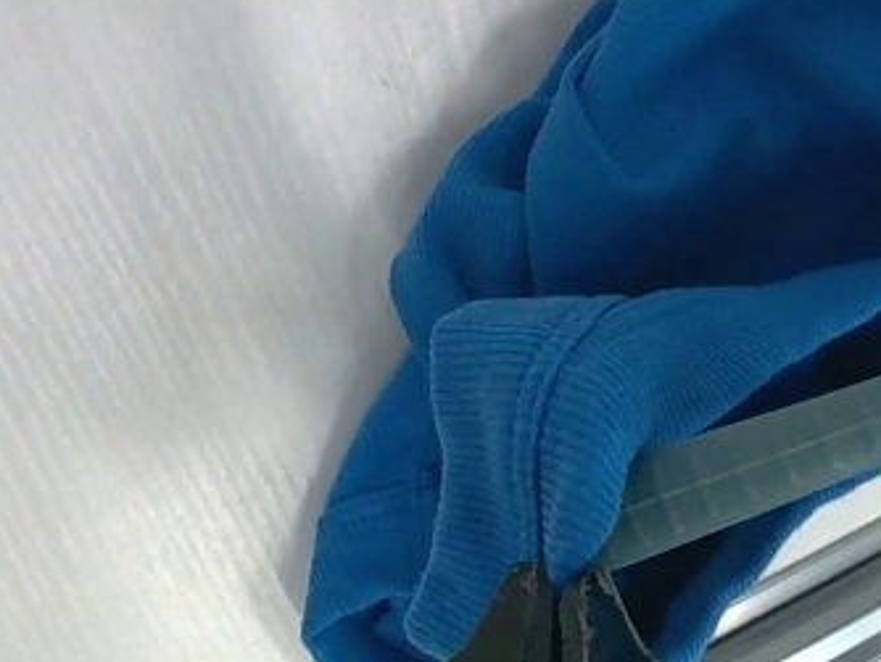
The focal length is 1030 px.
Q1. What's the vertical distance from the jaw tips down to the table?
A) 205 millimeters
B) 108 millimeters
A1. B

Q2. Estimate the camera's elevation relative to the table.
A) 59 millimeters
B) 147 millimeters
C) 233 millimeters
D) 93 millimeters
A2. C

